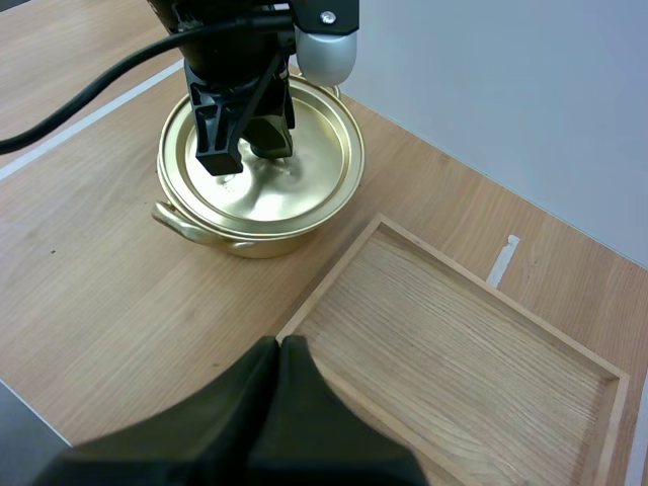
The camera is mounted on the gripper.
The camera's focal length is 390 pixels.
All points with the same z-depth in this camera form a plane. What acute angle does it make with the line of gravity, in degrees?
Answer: 59 degrees
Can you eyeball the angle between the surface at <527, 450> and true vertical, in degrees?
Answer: 90 degrees
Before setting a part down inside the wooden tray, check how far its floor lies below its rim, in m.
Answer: 0.017 m
